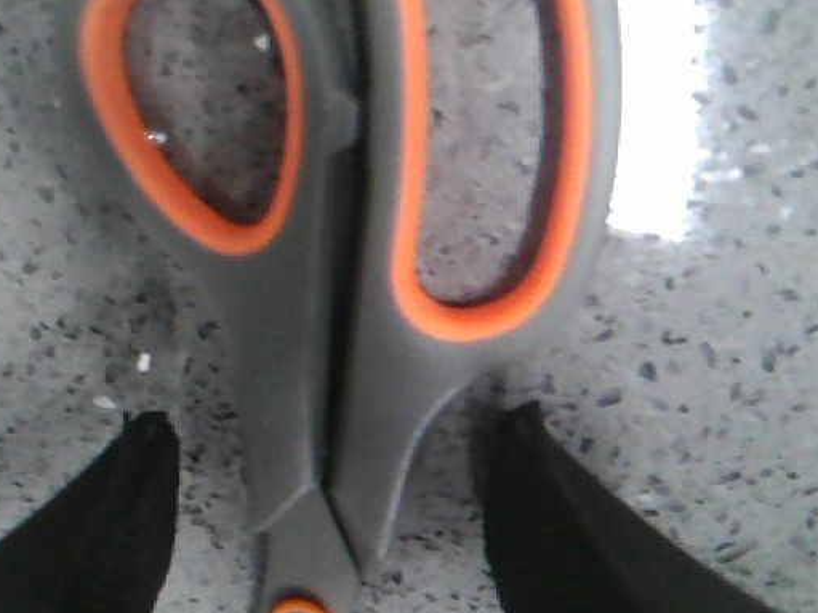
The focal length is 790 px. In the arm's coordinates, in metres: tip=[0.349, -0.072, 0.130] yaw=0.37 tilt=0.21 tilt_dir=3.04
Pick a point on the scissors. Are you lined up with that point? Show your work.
Scissors: pixel (344, 348)
Going straight down, the gripper lands at: (337, 463)
Offset right in the picture ~ 0.000 m
Offset up in the picture ~ 0.018 m
Picture right, in the arm's axes = (cos(yaw), sin(yaw)) = (cos(0.37), sin(0.37)) = (0.932, 0.362)
Picture up, in the arm's axes = (-sin(yaw), cos(yaw)) = (-0.362, 0.932)
Move = offset right * picture right + offset up * picture up = 0.000 * (0.932, 0.362) + 0.018 * (-0.362, 0.932) = (-0.007, 0.017) m
New position = tip + move = (0.349, -0.072) + (-0.007, 0.017) = (0.342, -0.055) m
Distance to move = sqrt((-0.007)**2 + 0.017**2) = 0.018 m
Lined up (within 0.02 m)? 0.018 < 0.02, so yes
